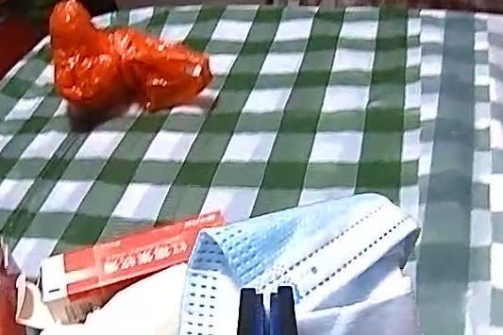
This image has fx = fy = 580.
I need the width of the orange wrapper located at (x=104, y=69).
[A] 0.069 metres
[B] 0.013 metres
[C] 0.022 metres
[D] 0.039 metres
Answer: A
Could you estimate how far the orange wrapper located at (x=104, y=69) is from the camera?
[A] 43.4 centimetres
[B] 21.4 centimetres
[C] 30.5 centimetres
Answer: A
